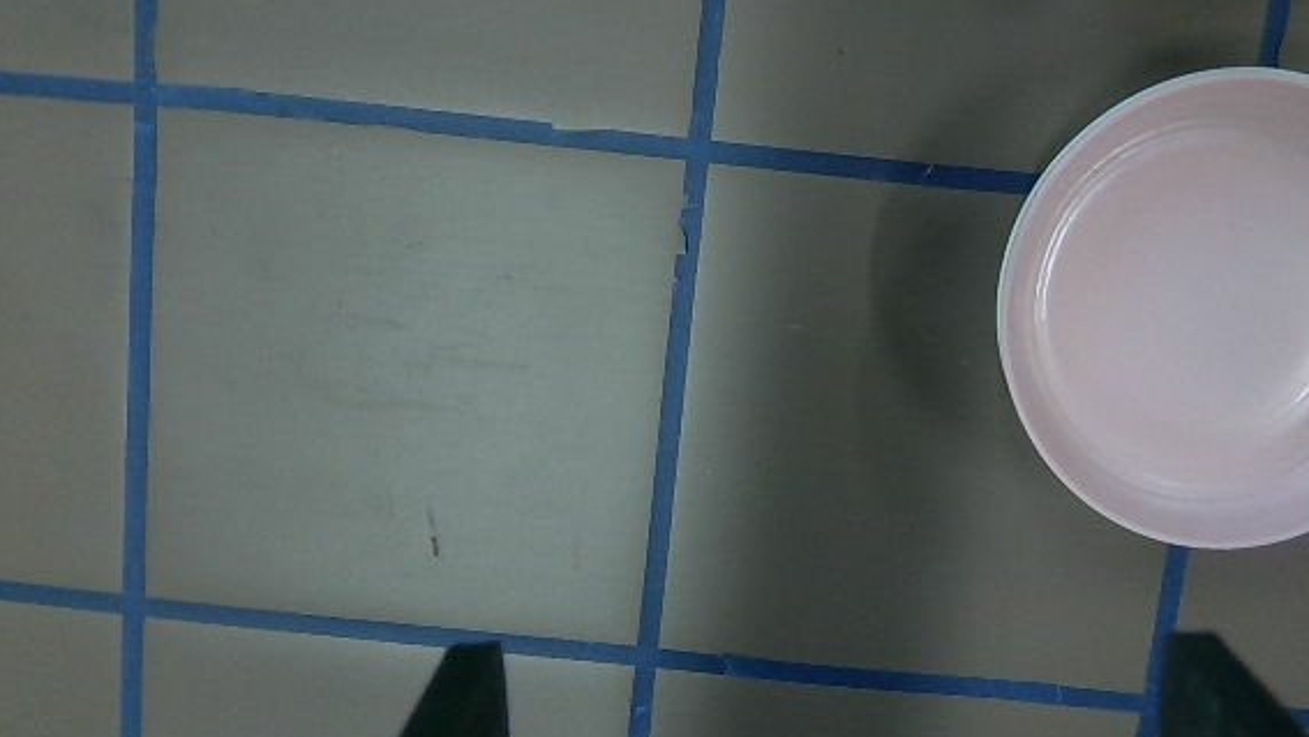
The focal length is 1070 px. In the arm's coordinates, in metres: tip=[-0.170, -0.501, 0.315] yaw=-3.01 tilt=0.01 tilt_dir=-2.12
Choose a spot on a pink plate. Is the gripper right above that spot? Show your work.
Pink plate: at (1231, 289)
Spot straight below the gripper: (770, 328)
Error right in the image: about 0.206 m
Error up in the image: about 0.014 m
Image right, in the arm's axes = (cos(yaw), sin(yaw)) = (cos(-3.01), sin(-3.01)) = (-0.991, -0.131)
Image up, in the arm's axes = (-sin(yaw), cos(yaw)) = (0.131, -0.991)
Move = error right * image right + error up * image up = 0.206 * (-0.991, -0.131) + 0.014 * (0.131, -0.991) = (-0.202, -0.041) m
Target = tip + move = (-0.170, -0.501) + (-0.202, -0.041) = (-0.372, -0.542) m
Distance to move = sqrt((-0.202)^2 + (-0.041)^2) = 0.206 m
Lined up (within 0.02 m)? 0.206 >= 0.02, so no
